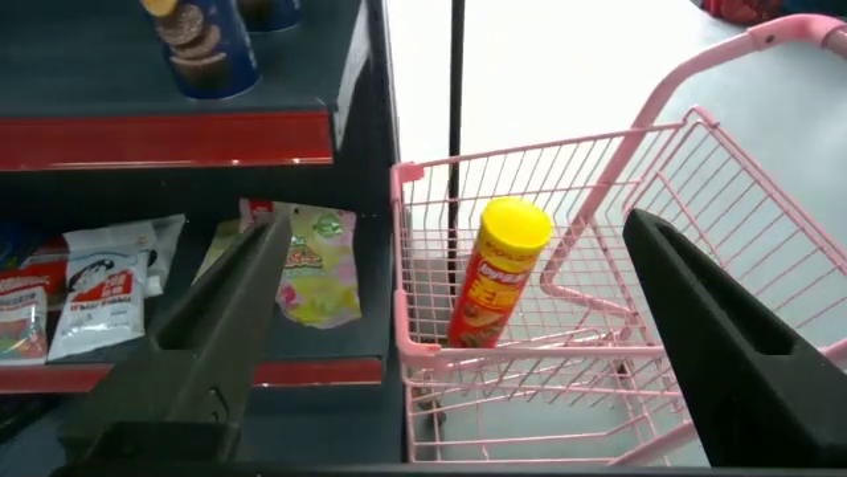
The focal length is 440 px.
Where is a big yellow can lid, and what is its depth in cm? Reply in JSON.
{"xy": [516, 223], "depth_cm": 41.9}
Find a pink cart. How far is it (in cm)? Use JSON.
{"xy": [598, 416], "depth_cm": 107.7}
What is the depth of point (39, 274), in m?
0.722
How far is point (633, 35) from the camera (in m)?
2.651
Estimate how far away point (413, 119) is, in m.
2.051
